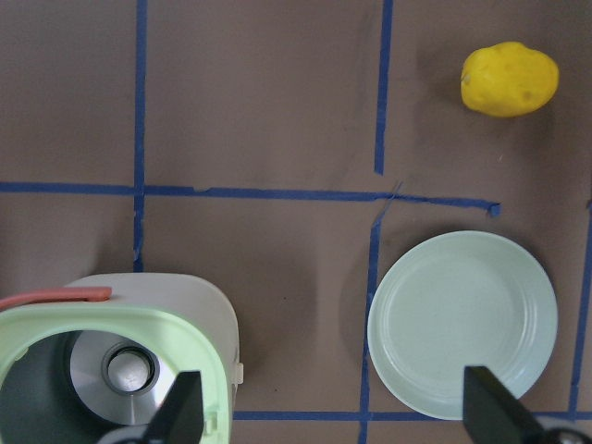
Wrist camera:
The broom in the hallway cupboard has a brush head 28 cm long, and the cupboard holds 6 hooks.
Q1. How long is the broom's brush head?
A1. The broom's brush head is 28 cm long.

Q2. Tell me the distance from the camera to the open cooker located at [111, 361]. Answer in cm.
A2. 40 centimeters.

Q3. Guess how far the point at [149, 369] is from the lens. Answer in cm.
A3. 40 centimeters.

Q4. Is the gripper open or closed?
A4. It is open.

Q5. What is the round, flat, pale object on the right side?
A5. It is a plate.

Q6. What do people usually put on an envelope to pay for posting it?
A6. People usually put a postage stamp on it.

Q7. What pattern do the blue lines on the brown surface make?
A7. The blue lines cross to make a grid of boxes.

